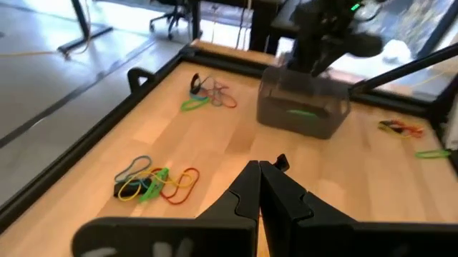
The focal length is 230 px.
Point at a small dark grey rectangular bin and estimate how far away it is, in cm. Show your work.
Location: (313, 116)
Endpoints: (258, 93), (347, 114)
Size in pixels = sqrt((347 - 258)**2 + (114 - 93)**2) = 91 px
True size ~ 18.6 cm
Distance from the camera = focal length * true size / size in pixels = 230 * 18.6 / 91 = 47.0 cm
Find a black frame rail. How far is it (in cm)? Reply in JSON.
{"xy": [385, 100], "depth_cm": 63.5}
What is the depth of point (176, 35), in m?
3.015
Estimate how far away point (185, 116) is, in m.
0.531
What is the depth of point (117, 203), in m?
0.364
